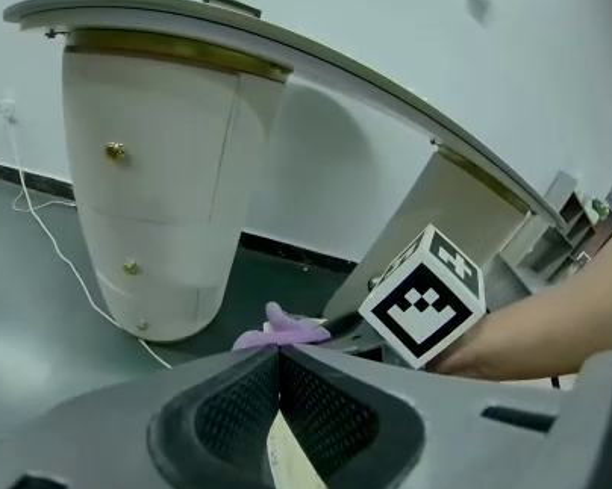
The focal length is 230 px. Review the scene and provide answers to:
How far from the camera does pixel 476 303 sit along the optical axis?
5.64 inches

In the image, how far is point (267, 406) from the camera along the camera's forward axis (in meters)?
0.10

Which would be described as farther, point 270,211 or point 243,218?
point 270,211

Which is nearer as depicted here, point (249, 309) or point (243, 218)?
point (243, 218)

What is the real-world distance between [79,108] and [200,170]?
185mm

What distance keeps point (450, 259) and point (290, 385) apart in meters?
0.14

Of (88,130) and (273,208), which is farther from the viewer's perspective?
(273,208)

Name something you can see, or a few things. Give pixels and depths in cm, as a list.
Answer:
- cloth [277, 332]: 25.8 cm
- white rounded cabinet [158, 200]: 28.4 cm

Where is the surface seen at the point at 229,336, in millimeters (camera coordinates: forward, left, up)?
(702, 248, -311)

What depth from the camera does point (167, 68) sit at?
0.18m

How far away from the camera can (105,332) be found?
0.52 meters

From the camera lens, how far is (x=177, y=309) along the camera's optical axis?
0.49 metres

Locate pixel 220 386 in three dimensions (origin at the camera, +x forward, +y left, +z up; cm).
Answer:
(6.5, 2.7, -4.8)

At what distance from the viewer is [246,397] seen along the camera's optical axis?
0.256 ft

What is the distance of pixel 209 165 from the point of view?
29.6 centimetres

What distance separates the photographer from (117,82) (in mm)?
166

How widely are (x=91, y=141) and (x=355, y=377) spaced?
359mm

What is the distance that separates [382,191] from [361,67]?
2.554 feet
